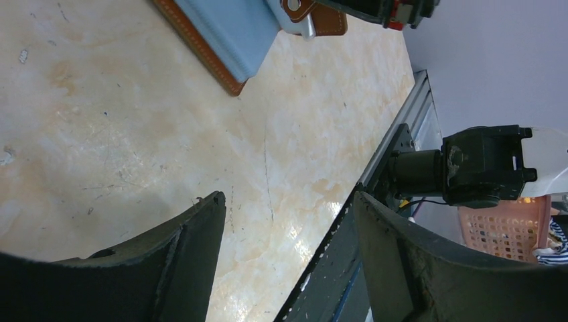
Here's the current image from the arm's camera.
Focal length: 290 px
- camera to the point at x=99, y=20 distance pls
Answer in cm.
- Around 14.4 cm.
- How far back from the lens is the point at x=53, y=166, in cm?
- Close to 12.7 cm.
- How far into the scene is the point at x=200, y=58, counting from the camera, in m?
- Roughly 0.185 m.
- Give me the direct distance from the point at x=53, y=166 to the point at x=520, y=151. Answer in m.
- 0.387 m
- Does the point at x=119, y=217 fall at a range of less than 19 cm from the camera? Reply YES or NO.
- YES
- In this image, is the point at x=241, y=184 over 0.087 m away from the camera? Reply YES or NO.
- YES
